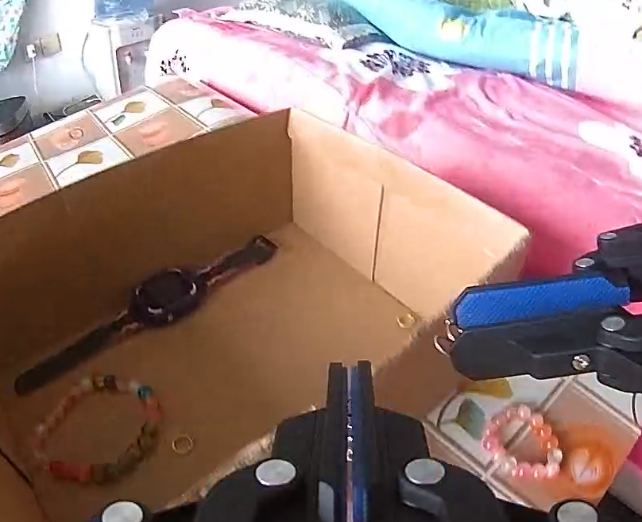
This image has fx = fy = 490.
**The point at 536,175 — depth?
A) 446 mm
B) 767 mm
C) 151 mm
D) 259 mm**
A

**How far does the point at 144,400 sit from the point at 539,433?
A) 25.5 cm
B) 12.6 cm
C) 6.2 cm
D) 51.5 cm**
A

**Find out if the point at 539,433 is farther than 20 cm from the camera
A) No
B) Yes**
B

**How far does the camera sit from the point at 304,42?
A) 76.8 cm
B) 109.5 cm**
A

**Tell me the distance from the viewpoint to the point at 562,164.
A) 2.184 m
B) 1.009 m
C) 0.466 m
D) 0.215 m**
C

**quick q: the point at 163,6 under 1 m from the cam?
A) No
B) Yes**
A

